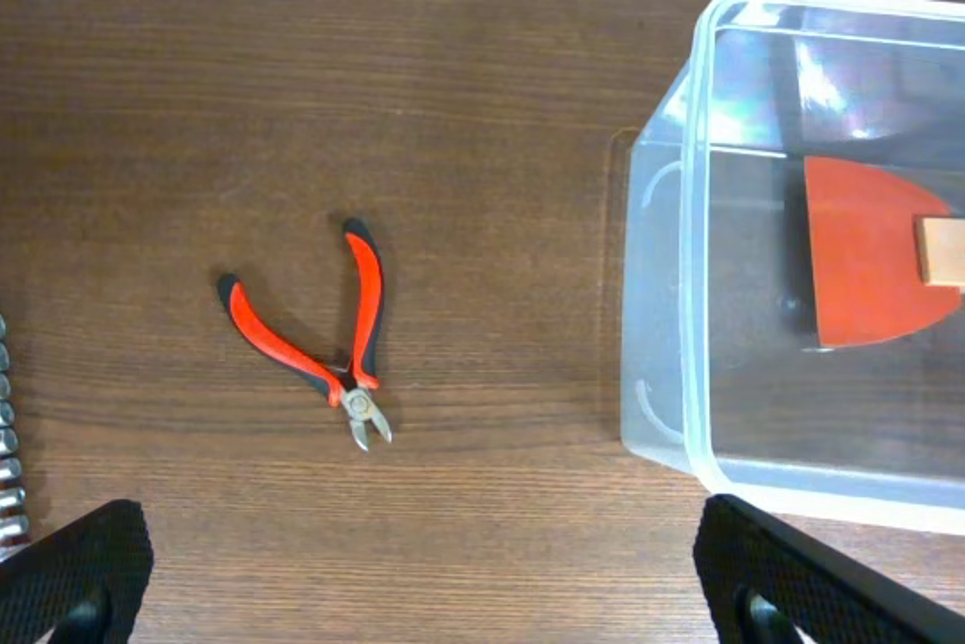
The separation between the fingertips and the orange scraper at pixel x=899, y=256 measures 0.325 m.
The distance separating the orange pliers at pixel x=347, y=383 from the fingertips is 0.184 m.
With respect to the gripper tips, the lateral displacement of the container at pixel x=844, y=435 is 0.205 m to the right.
